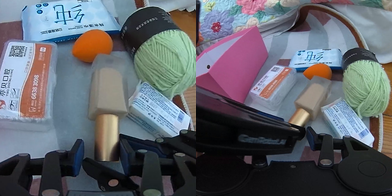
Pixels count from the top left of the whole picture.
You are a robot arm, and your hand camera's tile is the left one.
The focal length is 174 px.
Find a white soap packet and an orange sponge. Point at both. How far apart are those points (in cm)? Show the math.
White soap packet: pixel (158, 108), depth ≈ 18.7 cm
Orange sponge: pixel (91, 46), depth ≈ 18.1 cm
Gap across the image ≈ 10.1 cm
Depth gap = 18.7 − 18.1 = 0.6 cm
Distance = √(gap across the image² + depth gap²) = √(10.1² + 0.6²) = 10.1 cm
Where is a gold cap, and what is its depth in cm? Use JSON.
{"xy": [106, 139], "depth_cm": 15.0}
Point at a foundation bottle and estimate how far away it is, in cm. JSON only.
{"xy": [108, 90], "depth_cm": 16.9}
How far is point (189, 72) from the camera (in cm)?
17.3
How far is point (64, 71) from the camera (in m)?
0.196
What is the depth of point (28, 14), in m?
0.194
